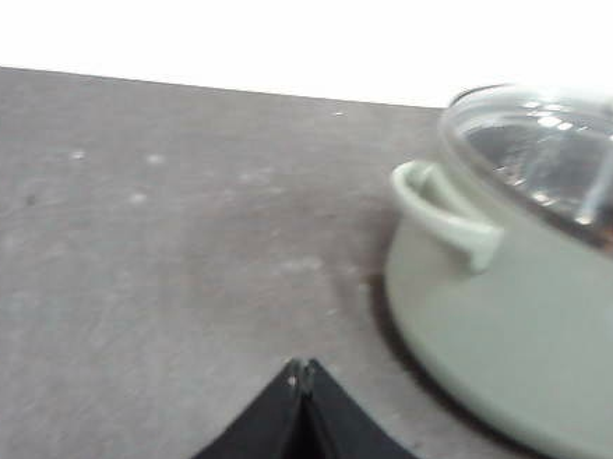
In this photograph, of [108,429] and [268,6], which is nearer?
[108,429]

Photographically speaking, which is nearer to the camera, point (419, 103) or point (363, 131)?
point (363, 131)

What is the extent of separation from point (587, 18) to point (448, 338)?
2.012 ft

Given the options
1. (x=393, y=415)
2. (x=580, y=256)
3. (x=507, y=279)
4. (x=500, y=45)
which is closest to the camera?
(x=580, y=256)

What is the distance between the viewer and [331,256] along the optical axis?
0.478 metres

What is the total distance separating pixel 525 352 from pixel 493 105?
0.184m

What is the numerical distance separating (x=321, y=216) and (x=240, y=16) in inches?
11.45

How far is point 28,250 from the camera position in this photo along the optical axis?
41.3 cm

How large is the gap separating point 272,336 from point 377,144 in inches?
13.53

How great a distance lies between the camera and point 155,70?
0.703 metres

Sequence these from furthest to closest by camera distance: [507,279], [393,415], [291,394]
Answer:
[393,415] > [507,279] > [291,394]

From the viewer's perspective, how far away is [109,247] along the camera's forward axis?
43.3 centimetres

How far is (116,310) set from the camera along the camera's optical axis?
1.248 ft

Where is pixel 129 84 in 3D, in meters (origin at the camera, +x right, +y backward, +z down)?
(-0.190, -0.686, -0.155)

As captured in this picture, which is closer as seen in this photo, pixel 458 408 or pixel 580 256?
pixel 580 256

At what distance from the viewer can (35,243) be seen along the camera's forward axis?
1.382 feet

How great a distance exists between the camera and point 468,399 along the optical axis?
34.3 centimetres

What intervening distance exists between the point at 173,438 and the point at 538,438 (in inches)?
7.26

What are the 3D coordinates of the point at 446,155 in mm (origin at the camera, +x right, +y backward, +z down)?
(76, -347, -40)

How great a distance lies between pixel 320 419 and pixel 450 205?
24.6 cm

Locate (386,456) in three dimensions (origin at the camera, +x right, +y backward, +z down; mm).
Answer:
(11, -88, 32)

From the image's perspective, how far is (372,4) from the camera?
2.376 feet

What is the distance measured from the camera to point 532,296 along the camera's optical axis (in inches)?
11.80
